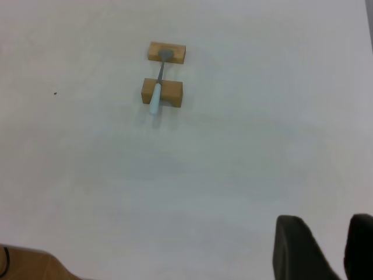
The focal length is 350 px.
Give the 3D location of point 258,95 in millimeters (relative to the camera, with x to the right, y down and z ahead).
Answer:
(121, -77, 574)

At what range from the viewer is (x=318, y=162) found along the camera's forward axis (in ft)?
1.697

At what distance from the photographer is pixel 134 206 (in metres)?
0.483

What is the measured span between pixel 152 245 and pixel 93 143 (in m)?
0.176

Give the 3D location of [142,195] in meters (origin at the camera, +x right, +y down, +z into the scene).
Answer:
(-0.057, 0.073, 0.490)

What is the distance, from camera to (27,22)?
0.647 m

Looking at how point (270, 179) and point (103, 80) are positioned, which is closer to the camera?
point (270, 179)

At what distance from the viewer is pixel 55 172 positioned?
0.506 m

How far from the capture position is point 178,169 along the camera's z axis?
0.510 metres

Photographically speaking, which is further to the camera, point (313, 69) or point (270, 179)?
point (313, 69)

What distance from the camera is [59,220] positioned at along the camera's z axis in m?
0.473

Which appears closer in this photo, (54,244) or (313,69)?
(54,244)

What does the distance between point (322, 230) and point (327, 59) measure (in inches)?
11.83

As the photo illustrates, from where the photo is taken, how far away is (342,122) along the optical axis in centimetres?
55.0

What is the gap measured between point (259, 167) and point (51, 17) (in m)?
0.462

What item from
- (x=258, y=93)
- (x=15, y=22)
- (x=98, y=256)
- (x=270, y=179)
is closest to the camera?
(x=98, y=256)

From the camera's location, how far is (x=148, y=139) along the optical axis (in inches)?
20.98

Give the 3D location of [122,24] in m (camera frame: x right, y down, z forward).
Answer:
(-0.110, -0.215, 0.647)

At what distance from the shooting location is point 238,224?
1.549 feet

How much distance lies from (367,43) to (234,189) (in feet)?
1.229

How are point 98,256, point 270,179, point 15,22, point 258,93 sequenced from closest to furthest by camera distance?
point 98,256 < point 270,179 < point 258,93 < point 15,22

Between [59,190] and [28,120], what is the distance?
132 millimetres

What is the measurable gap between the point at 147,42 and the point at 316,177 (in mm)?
360
